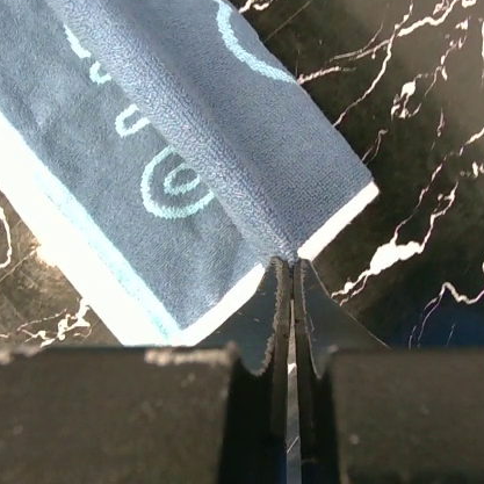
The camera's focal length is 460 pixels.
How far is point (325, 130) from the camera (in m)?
0.199
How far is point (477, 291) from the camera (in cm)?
22.8
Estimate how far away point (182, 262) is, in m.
0.221
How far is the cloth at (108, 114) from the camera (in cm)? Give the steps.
True span: about 14.7 cm
Edge pixels: (9, 195), (235, 11)
Span in pixels = sqrt((235 - 9)^2 + (195 - 11)^2) = 291 px
Distance from the camera = focal length * true span / span in pixels = 460 * 14.7 / 291 = 23.2 cm
